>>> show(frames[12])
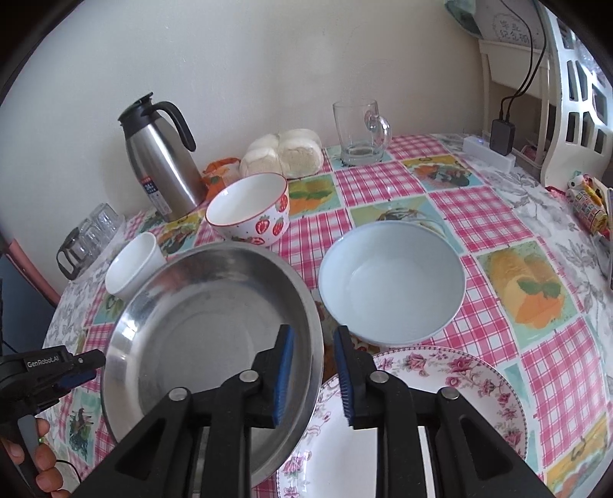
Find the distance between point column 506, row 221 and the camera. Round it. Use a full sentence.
Point column 506, row 221 sits 23 cm from the camera.
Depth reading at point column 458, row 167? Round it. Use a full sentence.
Point column 458, row 167 sits 33 cm from the camera.
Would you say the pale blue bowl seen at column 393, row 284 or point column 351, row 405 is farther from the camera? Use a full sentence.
When the pale blue bowl seen at column 393, row 284 and point column 351, row 405 are compared by camera distance, the farther is the pale blue bowl seen at column 393, row 284.
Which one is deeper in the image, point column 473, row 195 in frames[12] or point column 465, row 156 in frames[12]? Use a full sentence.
Between point column 465, row 156 in frames[12] and point column 473, row 195 in frames[12], the more distant from the lens is point column 465, row 156 in frames[12].
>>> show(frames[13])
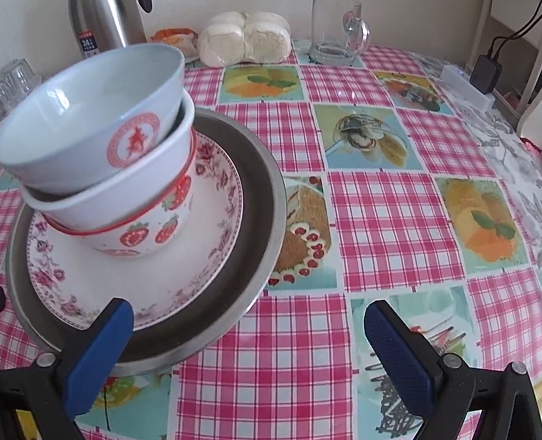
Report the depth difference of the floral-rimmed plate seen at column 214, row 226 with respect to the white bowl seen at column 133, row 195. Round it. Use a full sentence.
The range offset of the floral-rimmed plate seen at column 214, row 226 beyond the white bowl seen at column 133, row 195 is 8 cm.
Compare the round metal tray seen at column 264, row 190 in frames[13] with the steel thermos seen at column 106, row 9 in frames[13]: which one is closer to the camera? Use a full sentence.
Of the round metal tray seen at column 264, row 190 in frames[13] and the steel thermos seen at column 106, row 9 in frames[13], nearest the camera position is the round metal tray.
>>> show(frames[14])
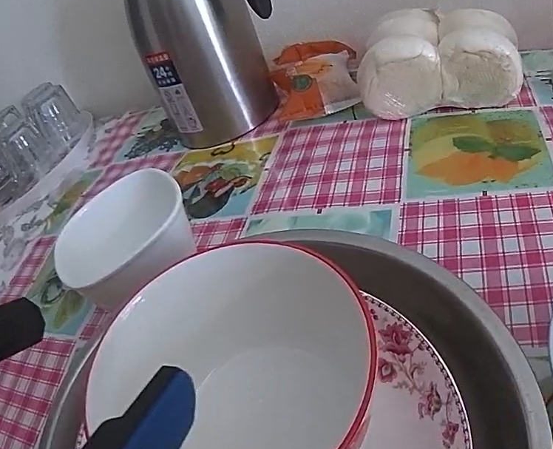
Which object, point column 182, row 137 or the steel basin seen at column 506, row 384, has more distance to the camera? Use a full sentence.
For point column 182, row 137 versus the steel basin seen at column 506, row 384, the deeper object is point column 182, row 137.
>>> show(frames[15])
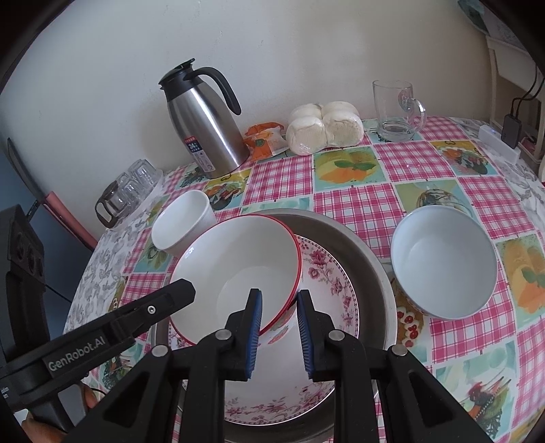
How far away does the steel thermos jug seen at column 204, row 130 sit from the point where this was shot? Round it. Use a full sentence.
From the viewpoint of this photo, the steel thermos jug seen at column 204, row 130 is 37 cm away.
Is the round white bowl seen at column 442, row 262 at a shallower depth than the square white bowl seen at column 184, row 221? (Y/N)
Y
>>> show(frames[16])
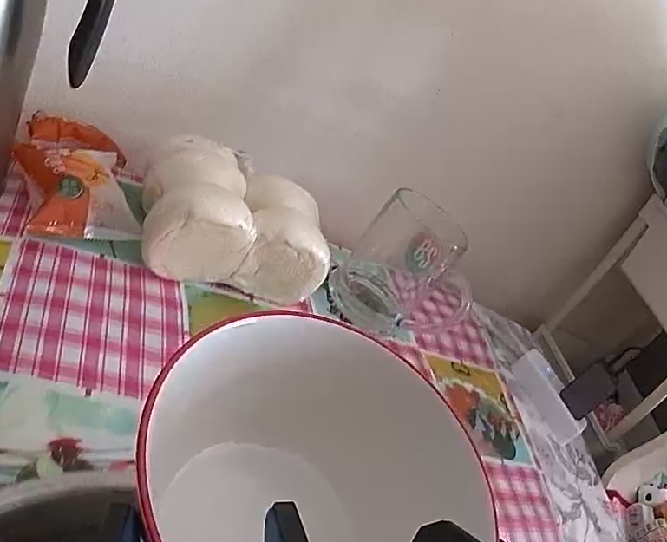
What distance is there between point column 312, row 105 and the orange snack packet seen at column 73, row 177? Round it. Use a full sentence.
In the real scene, point column 312, row 105 and the orange snack packet seen at column 73, row 177 are separated by 26 cm, point to point.
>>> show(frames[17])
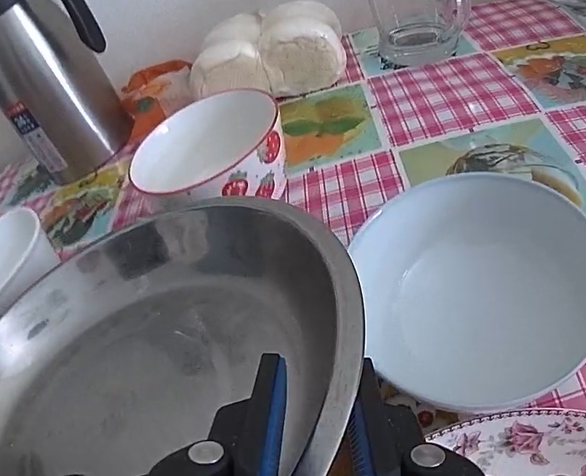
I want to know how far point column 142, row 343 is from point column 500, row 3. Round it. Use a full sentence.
The Euclidean distance from point column 142, row 343 to point column 500, row 3 measures 52 cm.
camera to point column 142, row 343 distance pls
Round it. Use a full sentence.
The z-distance from the camera to point column 142, row 343 is 21 cm.
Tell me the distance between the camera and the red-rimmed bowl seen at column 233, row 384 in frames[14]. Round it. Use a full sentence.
The distance between the lens and the red-rimmed bowl seen at column 233, row 384 in frames[14] is 21 cm.
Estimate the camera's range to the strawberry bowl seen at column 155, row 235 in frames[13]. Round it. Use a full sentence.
Along the camera's viewing axis, the strawberry bowl seen at column 155, row 235 in frames[13] is 16 cm out.
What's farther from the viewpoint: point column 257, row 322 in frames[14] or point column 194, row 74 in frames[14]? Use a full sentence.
Checking point column 257, row 322 in frames[14] against point column 194, row 74 in frames[14], the farther from the camera turns out to be point column 194, row 74 in frames[14].
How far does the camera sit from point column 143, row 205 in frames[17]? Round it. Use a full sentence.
Point column 143, row 205 in frames[17] appears at a camera distance of 37 cm.
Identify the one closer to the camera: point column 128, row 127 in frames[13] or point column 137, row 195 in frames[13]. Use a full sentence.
Between point column 137, row 195 in frames[13] and point column 128, row 127 in frames[13], the nearer to the camera turns out to be point column 128, row 127 in frames[13].
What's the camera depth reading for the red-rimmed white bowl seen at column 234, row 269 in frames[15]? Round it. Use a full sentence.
The red-rimmed white bowl seen at column 234, row 269 in frames[15] has a depth from the camera of 19 cm.
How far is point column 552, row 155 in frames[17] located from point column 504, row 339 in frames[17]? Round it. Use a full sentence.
In the real scene, point column 552, row 155 in frames[17] and point column 504, row 339 in frames[17] are separated by 16 cm, point to point.
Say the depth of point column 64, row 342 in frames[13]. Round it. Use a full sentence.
The depth at point column 64, row 342 in frames[13] is 12 cm.
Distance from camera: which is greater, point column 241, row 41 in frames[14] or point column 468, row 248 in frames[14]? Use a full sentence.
Ranking point column 241, row 41 in frames[14] and point column 468, row 248 in frames[14] by depth, the farther comes out as point column 241, row 41 in frames[14].
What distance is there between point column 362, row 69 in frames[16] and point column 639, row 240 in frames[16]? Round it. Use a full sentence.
The estimated distance from point column 639, row 240 in frames[16] to point column 362, row 69 in frames[16] is 47 cm.
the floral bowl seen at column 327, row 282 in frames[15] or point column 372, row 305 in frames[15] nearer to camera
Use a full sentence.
The floral bowl seen at column 327, row 282 in frames[15] and point column 372, row 305 in frames[15] differ in depth, and the closer of them is point column 372, row 305 in frames[15].
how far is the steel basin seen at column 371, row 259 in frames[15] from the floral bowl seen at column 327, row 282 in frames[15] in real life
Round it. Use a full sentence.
Going straight from the floral bowl seen at column 327, row 282 in frames[15] to the steel basin seen at column 371, row 259 in frames[15] covers 4 cm.
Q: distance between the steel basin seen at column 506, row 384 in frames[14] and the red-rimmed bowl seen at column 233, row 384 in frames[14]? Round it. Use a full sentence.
The Euclidean distance from the steel basin seen at column 506, row 384 in frames[14] to the red-rimmed bowl seen at column 233, row 384 in frames[14] measures 12 cm.
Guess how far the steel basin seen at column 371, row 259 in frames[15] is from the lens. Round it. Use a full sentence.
The steel basin seen at column 371, row 259 in frames[15] appears at a camera distance of 16 cm.
